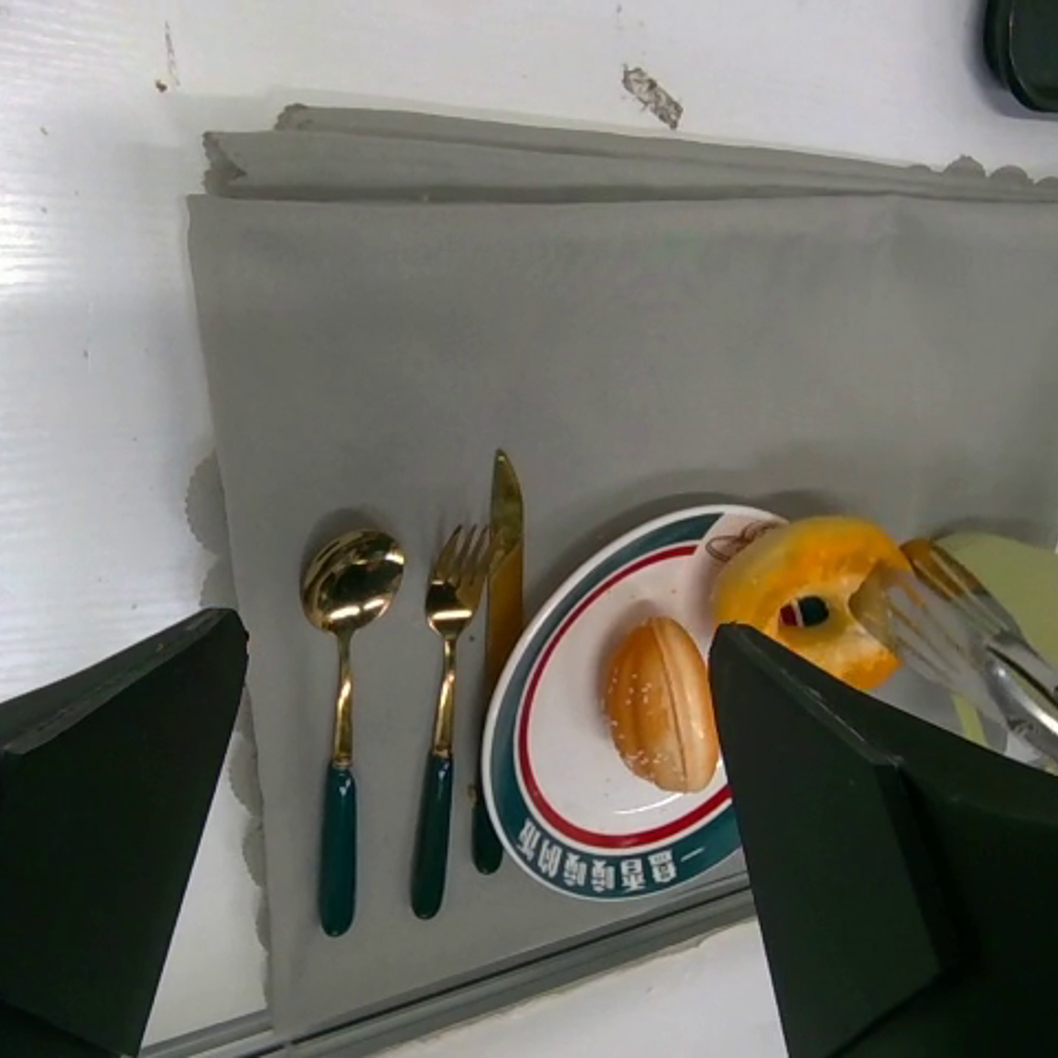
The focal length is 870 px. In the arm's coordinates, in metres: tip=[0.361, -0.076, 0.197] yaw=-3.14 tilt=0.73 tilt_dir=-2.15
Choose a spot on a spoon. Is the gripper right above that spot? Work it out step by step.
Spoon: pixel (353, 578)
Going straight down, the gripper lands at: (275, 455)
Offset right in the picture ≈ 0.024 m
Offset up in the picture ≈ -0.046 m
Picture right, in the arm's axes = (cos(yaw), sin(yaw)) = (cos(-3.14), sin(-3.14)) = (-1.000, -0.002)
Picture up, in the arm's axes = (-sin(yaw), cos(yaw)) = (0.002, -1.000)
Move = offset right × picture right + offset up × picture up = 0.024 × (-1.000, -0.002) + (-0.046) × (0.002, -1.000) = (-0.024, 0.046) m
Target = tip + move = (0.361, -0.076) + (-0.024, 0.046) = (0.337, -0.030) m
Distance to move = √((-0.024)² + 0.046²) = 0.052 m
Lined up (within 0.02 m)? 0.052 ≥ 0.02, so no
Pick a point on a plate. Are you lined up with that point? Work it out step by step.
Plate: pixel (587, 827)
Going straight down, the gripper lands at: (275, 455)
Offset right in the picture ≈ 0.135 m
Offset up in the picture ≈ -0.190 m
Picture right, in the arm's axes = (cos(yaw), sin(yaw)) = (cos(-3.14), sin(-3.14)) = (-1.000, -0.002)
Picture up, in the arm's axes = (-sin(yaw), cos(yaw)) = (0.002, -1.000)
Move = offset right × picture right + offset up × picture up = 0.135 × (-1.000, -0.002) + (-0.190) × (0.002, -1.000) = (-0.135, 0.190) m
Target = tip + move = (0.361, -0.076) + (-0.135, 0.190) = (0.226, 0.114) m
Distance to move = √((-0.135)² + 0.190²) = 0.233 m
Lined up (within 0.02 m)? 0.233 ≥ 0.02, so no
